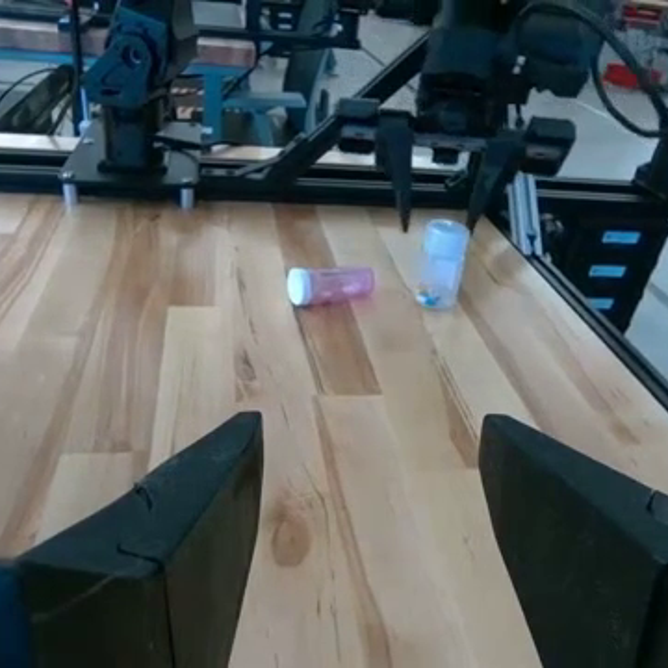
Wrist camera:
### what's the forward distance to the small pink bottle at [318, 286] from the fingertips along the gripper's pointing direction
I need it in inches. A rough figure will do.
Something like 13 in.

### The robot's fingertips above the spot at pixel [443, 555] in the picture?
Yes.

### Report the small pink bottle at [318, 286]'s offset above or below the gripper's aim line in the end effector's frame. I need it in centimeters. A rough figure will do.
Go 6 cm down.

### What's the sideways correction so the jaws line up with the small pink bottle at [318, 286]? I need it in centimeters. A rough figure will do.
My estimate is 2 cm to the left.

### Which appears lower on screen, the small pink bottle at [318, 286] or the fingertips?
The fingertips are lower in the photo.

